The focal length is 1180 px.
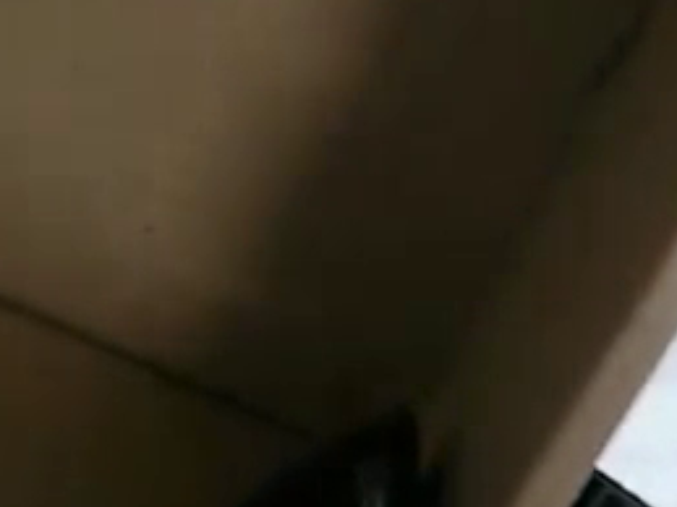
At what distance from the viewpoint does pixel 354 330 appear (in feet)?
0.528

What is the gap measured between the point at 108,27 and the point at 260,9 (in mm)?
19

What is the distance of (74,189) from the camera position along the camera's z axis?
0.160m

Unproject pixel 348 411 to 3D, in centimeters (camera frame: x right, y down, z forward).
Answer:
(0.1, 2.1, 16.0)

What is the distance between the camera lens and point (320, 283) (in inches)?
6.33

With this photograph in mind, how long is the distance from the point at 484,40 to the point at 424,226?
2.5 centimetres

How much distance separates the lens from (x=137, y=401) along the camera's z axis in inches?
6.22

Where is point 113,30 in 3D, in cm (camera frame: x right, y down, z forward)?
(-2.7, -2.7, 15.5)

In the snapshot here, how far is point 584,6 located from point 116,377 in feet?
0.252

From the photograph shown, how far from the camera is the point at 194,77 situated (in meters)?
0.156

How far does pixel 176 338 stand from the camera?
0.530 ft

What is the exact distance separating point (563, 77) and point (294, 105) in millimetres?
35

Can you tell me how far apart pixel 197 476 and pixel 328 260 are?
0.033 meters

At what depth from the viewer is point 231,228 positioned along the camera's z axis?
0.525ft

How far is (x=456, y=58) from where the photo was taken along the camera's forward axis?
152mm

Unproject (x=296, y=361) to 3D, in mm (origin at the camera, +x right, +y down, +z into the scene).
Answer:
(-6, 15, 161)

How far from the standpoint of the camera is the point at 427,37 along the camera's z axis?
5.96 inches
